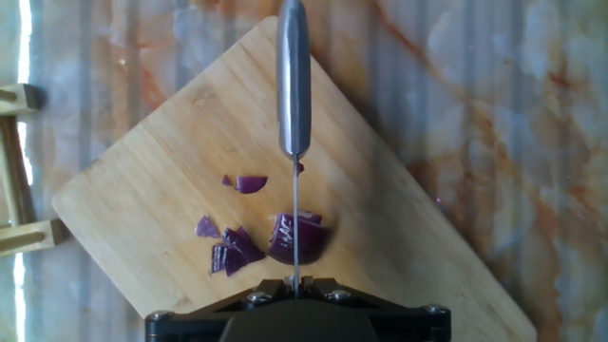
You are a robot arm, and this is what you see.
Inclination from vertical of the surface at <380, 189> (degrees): 90
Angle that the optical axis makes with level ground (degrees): 89
